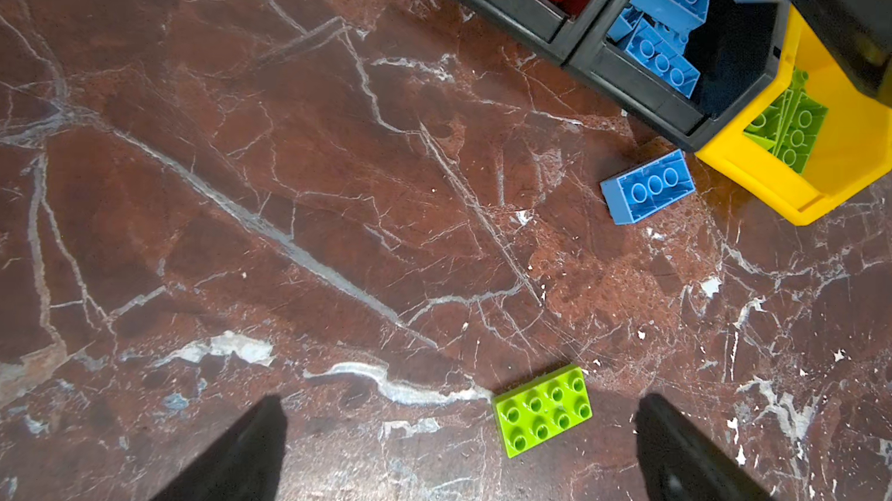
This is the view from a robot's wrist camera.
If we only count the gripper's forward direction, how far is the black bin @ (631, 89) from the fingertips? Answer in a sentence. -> Ignoring sideways offset, the black bin @ (631, 89) is ahead of the fingertips along the tool axis by 212 mm.
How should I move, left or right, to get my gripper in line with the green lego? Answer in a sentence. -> In this image, the green lego sits on the gripper's right.
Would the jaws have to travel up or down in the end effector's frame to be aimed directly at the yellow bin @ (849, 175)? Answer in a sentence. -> In the gripper frame, the vertical direction toward the yellow bin @ (849, 175) is down.
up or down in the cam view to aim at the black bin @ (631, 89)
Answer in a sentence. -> Aiming the end effector at the black bin @ (631, 89) requires, in the camera image, a move up.
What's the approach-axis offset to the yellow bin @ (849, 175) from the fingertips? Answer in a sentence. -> Along the tool axis, the yellow bin @ (849, 175) sits beyond the tool tip by 211 mm.
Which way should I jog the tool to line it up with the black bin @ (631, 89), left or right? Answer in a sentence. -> To reach the black bin @ (631, 89), the hand has to go right.
